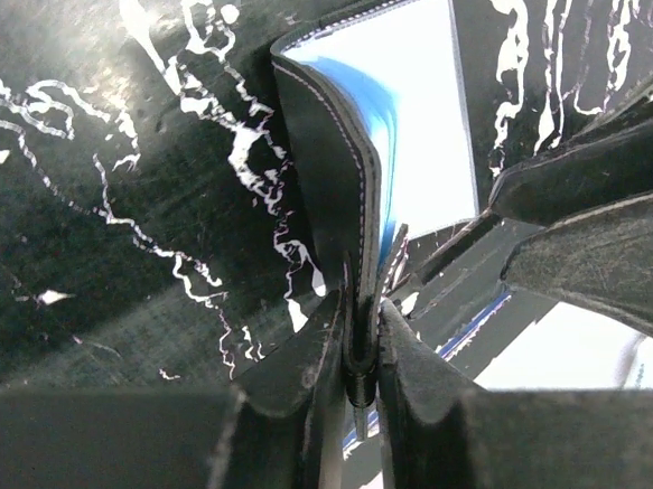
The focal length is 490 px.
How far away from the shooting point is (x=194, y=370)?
191mm

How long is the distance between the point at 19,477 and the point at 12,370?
14.2cm

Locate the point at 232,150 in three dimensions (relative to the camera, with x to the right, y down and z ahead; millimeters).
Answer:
(-31, -31, 163)

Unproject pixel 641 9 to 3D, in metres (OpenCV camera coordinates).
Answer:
(0.193, -0.145, 0.280)

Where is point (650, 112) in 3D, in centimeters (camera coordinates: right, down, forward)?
(8.0, -3.3, 11.3)

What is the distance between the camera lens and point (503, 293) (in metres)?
0.321

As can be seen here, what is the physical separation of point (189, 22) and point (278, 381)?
0.107 m

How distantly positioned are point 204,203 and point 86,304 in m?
0.048

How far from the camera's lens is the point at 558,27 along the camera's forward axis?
0.781 feet

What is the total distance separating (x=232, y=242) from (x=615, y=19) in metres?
0.257

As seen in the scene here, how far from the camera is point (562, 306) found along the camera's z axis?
0.391 m

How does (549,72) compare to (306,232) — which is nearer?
(306,232)

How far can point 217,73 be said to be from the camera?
0.150 m

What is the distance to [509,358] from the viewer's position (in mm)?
366

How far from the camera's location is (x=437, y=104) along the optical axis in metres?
0.196

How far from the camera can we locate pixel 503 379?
0.375 metres

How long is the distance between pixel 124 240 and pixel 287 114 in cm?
6.5

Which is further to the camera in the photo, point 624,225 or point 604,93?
point 604,93

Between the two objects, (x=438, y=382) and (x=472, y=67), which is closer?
(x=438, y=382)

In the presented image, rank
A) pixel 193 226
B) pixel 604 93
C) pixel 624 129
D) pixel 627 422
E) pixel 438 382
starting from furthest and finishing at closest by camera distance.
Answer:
pixel 604 93, pixel 193 226, pixel 624 129, pixel 438 382, pixel 627 422

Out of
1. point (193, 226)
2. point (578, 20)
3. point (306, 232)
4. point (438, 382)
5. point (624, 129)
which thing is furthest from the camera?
point (578, 20)

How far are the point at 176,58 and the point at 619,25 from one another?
26.4cm

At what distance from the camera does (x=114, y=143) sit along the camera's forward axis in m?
0.141
